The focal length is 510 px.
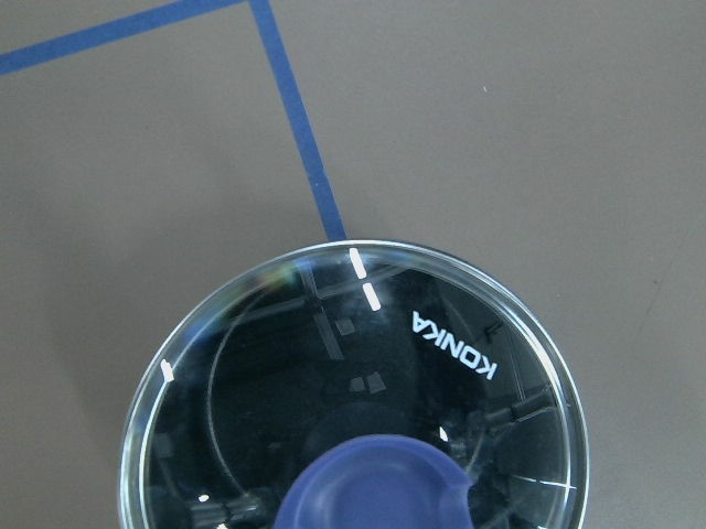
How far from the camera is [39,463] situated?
268 millimetres

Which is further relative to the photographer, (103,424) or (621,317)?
(621,317)

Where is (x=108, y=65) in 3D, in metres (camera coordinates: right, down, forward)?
(-0.127, -0.105, 0.266)

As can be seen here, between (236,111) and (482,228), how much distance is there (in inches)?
5.84

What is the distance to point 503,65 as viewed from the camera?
0.285 meters

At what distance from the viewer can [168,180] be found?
27.0 cm

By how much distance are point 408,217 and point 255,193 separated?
84 millimetres

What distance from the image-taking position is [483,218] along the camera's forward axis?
286 millimetres

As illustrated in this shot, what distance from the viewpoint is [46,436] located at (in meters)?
0.268

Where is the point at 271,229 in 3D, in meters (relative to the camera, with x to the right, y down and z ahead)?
(-0.044, -0.020, 0.276)

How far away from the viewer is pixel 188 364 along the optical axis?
21.5cm

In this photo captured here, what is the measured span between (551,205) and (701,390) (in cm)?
14.4

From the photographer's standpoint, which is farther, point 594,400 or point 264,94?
point 594,400

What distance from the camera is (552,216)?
0.950 ft

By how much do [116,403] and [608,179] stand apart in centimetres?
29.8

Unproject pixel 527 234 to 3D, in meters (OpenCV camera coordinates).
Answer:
(0.099, -0.018, 0.289)

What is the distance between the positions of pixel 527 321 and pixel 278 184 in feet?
0.474

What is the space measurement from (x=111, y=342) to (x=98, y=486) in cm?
7.8

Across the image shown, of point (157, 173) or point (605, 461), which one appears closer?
point (157, 173)

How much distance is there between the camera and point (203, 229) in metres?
0.273

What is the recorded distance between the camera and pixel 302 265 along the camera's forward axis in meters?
0.218
